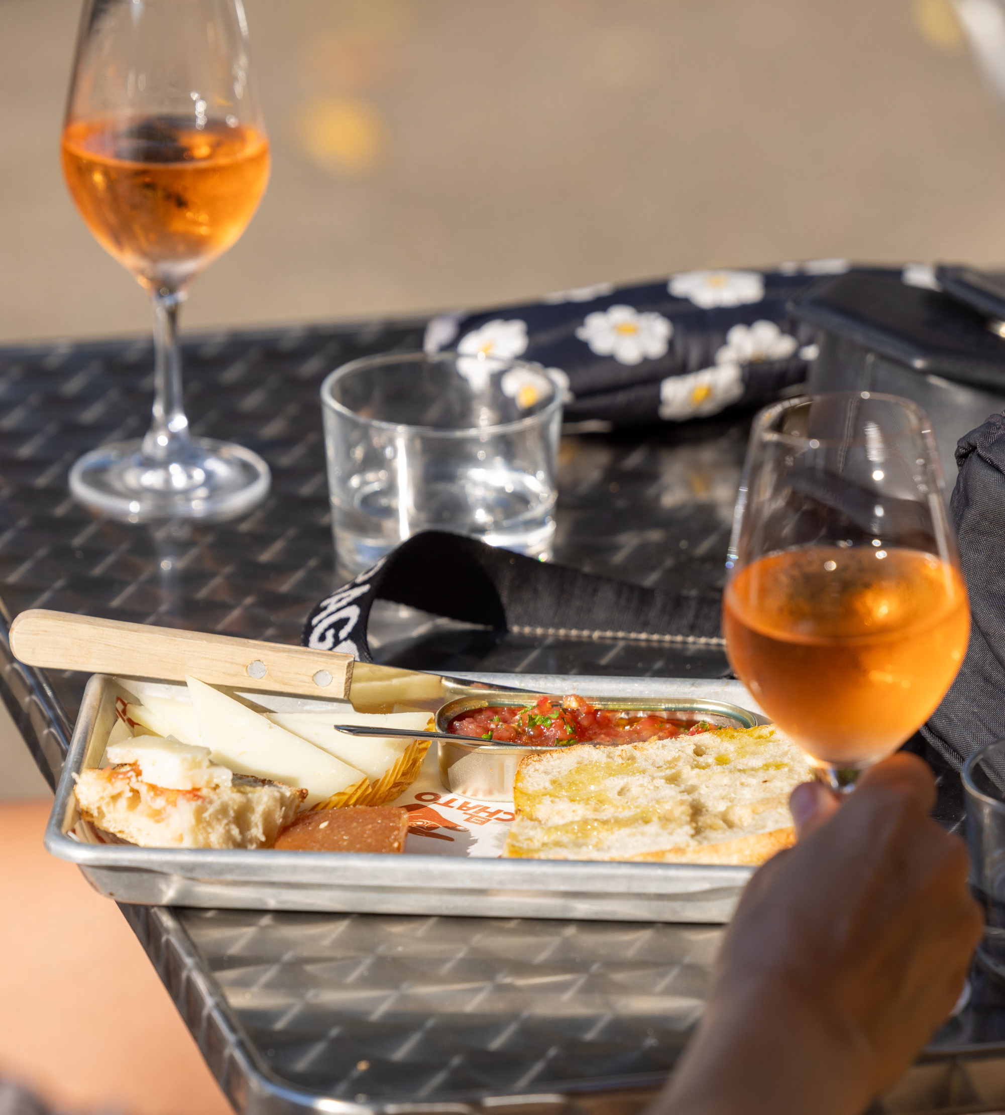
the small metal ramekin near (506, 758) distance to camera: 70.6cm
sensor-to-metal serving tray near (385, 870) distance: 63.8cm
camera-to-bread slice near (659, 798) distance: 67.2cm
